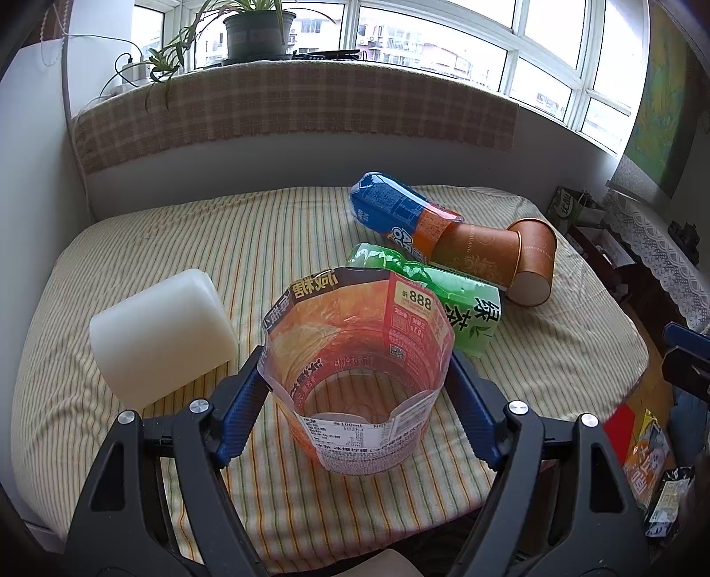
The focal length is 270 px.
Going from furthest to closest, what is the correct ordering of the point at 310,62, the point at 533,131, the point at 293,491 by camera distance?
the point at 533,131
the point at 310,62
the point at 293,491

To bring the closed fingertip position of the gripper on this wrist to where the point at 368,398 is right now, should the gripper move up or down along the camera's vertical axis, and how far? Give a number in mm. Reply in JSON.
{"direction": "down", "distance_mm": 47}

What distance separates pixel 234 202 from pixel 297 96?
21.1 centimetres

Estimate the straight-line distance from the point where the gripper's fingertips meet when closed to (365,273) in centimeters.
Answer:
3.9

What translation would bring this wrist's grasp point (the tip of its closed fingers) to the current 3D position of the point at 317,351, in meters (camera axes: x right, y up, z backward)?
(-0.020, -0.002, -0.010)

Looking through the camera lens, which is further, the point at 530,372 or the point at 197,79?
the point at 197,79

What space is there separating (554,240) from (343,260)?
251 millimetres

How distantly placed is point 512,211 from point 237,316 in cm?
42.9

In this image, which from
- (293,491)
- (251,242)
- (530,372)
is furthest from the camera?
(251,242)

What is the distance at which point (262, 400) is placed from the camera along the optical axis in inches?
3.88

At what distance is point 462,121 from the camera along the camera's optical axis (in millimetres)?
459

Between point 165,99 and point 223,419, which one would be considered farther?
point 165,99

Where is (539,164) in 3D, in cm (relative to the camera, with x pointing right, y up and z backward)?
(49.7, 31.9, -57.2)

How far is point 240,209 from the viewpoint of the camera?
33.2 cm

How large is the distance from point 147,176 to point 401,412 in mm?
545

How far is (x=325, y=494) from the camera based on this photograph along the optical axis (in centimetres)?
13.0

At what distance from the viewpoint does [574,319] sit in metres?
0.250

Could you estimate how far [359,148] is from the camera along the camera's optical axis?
1.506 feet

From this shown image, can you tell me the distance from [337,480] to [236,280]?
19.5 centimetres

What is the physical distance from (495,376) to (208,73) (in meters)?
0.550

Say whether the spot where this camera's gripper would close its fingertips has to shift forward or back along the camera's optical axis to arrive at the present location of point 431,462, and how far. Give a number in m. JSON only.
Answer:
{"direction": "forward", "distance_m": 0.019}

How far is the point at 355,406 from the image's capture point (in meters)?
0.174

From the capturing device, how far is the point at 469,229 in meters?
0.244

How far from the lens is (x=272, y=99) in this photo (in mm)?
360

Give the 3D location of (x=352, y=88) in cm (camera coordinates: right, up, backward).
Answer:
(-0.7, 32.7, -37.9)

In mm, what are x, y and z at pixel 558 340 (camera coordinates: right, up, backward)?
(217, -63, -230)

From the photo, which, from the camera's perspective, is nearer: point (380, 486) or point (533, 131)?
point (380, 486)
